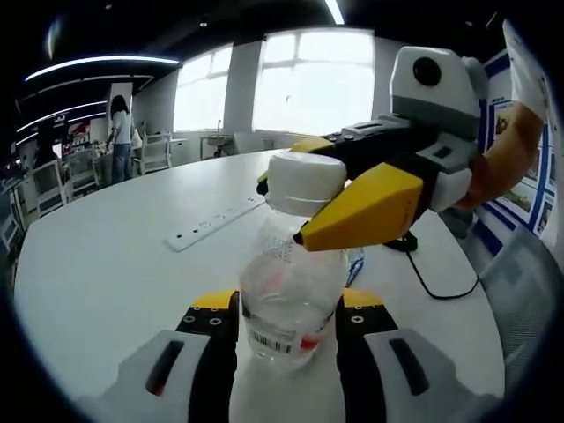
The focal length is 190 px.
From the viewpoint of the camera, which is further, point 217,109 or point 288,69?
point 217,109

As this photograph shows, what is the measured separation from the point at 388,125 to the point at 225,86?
11.520 feet

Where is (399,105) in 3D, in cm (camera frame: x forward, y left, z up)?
(11.0, -8.9, 8.3)

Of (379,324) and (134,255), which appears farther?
(134,255)

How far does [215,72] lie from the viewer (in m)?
2.61

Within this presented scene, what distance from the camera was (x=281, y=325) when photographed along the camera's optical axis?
0.08m

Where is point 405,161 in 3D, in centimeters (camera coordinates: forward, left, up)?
(7.0, -5.4, 2.2)

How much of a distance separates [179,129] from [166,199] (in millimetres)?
4008

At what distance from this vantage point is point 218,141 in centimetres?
269.7

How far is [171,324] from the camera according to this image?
144 mm

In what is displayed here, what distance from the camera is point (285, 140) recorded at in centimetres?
255.4

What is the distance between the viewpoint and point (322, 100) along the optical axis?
7.095ft

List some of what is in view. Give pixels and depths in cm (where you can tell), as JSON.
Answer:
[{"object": "black cable", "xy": [439, 297]}, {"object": "long white power strip", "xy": [215, 221], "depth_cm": 36.4}, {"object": "barcode label", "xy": [271, 342], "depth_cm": 8.9}, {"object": "bare forearm", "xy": [512, 154]}, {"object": "round white table", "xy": [106, 256]}]

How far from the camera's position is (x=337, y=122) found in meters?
2.21

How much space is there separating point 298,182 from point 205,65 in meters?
4.18

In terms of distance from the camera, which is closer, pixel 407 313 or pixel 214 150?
pixel 407 313

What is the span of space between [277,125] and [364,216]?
110.30 inches

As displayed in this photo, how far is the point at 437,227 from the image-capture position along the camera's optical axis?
0.44 meters
